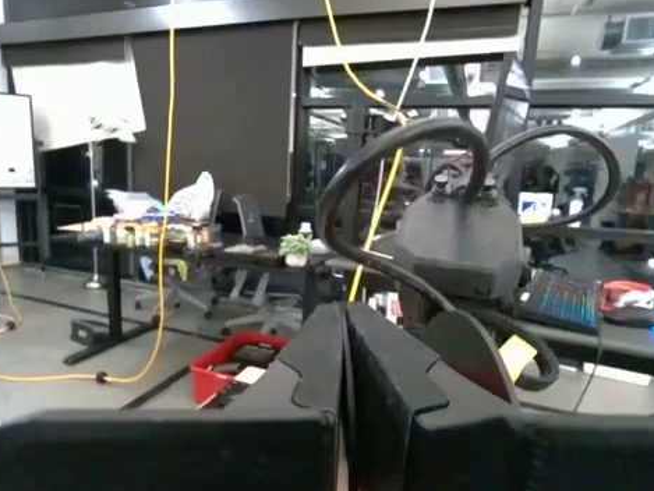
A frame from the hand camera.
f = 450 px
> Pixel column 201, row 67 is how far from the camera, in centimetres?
359.5 centimetres from the camera.
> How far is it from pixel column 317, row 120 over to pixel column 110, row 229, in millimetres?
1816 millimetres
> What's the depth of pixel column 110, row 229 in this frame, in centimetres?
Close to 248.3 centimetres.
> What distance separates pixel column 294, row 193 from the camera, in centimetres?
Depth: 364.5 centimetres.
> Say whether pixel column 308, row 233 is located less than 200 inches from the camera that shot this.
yes
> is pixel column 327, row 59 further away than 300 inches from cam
no
